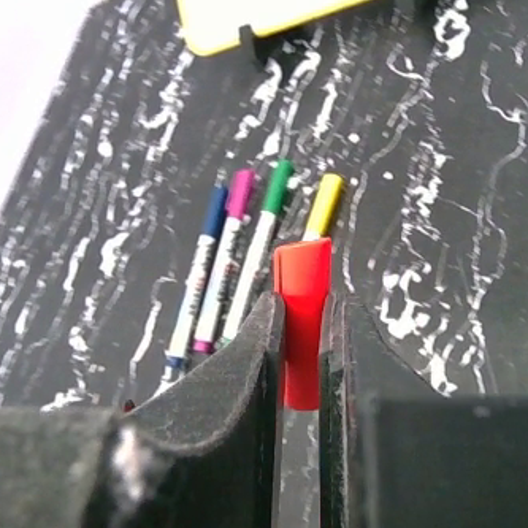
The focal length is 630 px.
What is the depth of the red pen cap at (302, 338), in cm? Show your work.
Physical span ≈ 4.0 cm
Edge pixels: (302, 243), (302, 409)
Apparent span = 409 − 243 = 166 px
Depth = focal length × physical span ÷ apparent span = 630 × 4.0 ÷ 166 = 15.2 cm
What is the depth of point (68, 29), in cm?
81.8
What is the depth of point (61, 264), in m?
0.598
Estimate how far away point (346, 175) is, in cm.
42.8
